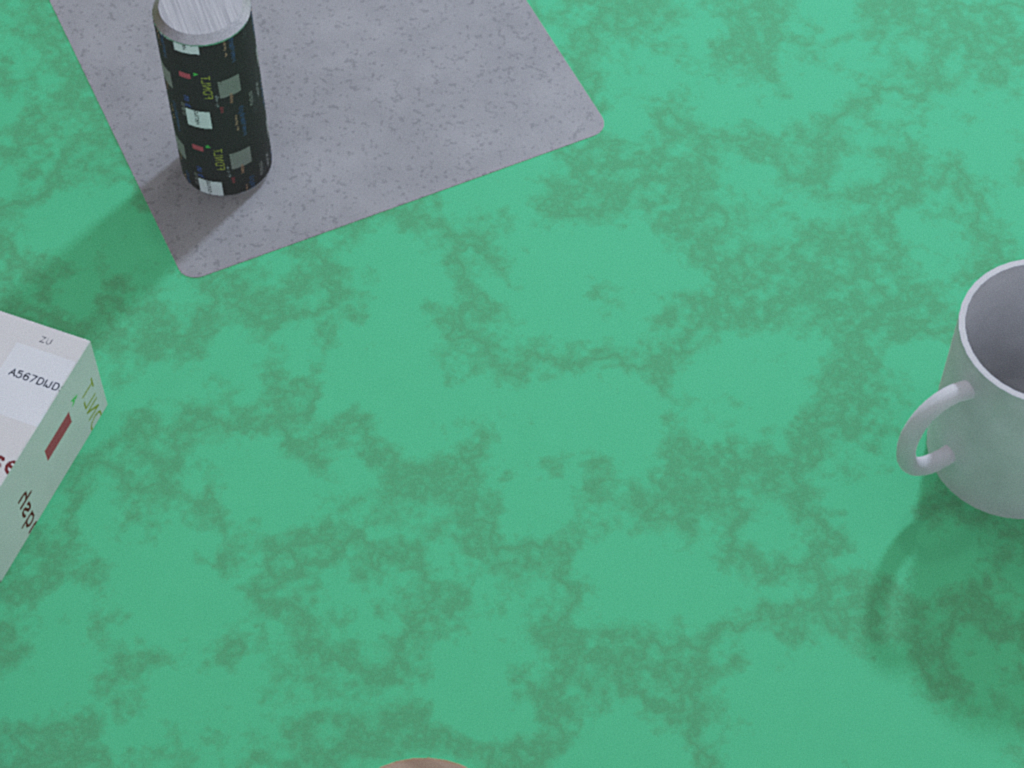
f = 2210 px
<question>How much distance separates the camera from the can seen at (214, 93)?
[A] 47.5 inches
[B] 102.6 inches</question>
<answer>A</answer>
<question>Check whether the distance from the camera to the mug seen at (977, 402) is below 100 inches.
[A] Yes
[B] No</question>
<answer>A</answer>
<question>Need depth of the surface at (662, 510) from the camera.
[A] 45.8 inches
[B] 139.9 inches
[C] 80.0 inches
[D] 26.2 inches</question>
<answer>A</answer>
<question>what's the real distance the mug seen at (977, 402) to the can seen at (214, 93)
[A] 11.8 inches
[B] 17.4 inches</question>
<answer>B</answer>
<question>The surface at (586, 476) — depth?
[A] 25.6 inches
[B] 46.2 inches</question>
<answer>B</answer>
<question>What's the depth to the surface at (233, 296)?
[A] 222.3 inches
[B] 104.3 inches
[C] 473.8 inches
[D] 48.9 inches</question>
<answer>D</answer>
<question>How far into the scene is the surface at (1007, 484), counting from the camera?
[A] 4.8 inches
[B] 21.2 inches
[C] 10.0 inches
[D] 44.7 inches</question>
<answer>D</answer>
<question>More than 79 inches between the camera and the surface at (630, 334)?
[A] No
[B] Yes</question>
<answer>A</answer>
